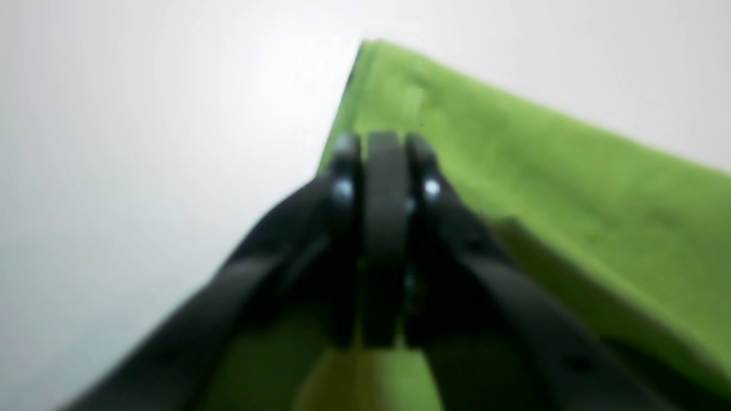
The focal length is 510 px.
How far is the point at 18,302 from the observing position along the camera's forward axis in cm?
14.6

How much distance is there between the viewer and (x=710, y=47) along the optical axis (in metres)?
0.198

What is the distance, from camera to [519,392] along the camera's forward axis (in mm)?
64

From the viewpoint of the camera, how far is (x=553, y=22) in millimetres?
193

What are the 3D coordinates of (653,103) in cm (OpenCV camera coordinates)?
(10.8, -3.8, 18.7)

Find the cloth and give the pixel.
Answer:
[650, 249]

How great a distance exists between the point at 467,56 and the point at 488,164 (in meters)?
0.045

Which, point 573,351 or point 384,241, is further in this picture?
point 384,241

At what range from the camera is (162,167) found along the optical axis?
0.161m

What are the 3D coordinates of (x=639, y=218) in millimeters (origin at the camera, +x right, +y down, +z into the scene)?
(91, 4, 166)

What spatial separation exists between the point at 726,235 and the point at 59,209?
0.214 metres

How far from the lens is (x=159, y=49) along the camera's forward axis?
0.172 meters

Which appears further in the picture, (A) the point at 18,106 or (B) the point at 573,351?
(A) the point at 18,106

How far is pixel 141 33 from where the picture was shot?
0.569ft

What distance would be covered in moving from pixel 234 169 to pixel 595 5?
154 mm

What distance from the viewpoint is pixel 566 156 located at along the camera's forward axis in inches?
6.54
